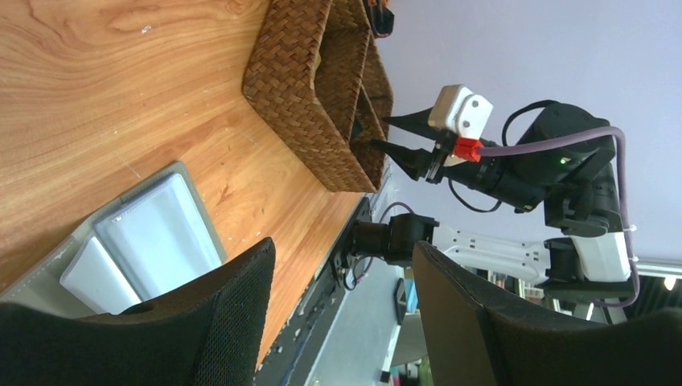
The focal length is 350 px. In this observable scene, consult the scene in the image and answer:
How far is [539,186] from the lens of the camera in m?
0.363

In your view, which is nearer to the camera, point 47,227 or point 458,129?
point 47,227

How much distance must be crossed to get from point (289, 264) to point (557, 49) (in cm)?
63.5

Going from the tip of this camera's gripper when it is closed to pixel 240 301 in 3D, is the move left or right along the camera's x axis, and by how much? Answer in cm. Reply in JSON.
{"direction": "left", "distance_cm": 2.9}

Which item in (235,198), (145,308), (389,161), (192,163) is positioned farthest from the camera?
(389,161)

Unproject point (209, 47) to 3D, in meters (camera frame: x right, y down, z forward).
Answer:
(-0.123, -0.133, 0.309)

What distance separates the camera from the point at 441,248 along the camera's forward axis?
57.0cm

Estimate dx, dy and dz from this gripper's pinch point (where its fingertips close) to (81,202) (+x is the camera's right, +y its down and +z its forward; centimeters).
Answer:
(-16.5, -1.5, 6.5)

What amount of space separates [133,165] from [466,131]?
0.879 feet

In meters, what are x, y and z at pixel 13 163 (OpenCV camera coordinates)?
(-0.178, -0.018, 0.183)

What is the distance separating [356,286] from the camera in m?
0.693

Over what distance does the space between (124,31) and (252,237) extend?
0.218 m

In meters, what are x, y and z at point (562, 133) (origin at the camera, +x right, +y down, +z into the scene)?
(0.194, -0.057, 0.310)

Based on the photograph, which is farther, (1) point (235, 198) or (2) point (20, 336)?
(1) point (235, 198)

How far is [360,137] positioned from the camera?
1.877 feet

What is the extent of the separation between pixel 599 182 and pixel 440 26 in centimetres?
48.4

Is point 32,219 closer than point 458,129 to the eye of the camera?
Yes

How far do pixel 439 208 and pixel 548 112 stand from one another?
2.026 ft

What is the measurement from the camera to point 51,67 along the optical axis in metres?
0.196

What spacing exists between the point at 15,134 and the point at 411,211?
833 mm

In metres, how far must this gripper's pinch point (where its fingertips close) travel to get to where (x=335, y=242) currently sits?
0.449

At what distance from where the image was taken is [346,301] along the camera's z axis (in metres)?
0.649

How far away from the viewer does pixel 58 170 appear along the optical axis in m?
0.202

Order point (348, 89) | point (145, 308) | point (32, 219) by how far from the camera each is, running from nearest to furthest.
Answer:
point (145, 308)
point (32, 219)
point (348, 89)

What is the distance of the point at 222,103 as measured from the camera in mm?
326

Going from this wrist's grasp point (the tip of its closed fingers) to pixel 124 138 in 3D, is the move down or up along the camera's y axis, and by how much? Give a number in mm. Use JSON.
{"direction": "up", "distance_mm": 59}

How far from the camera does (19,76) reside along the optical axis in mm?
183
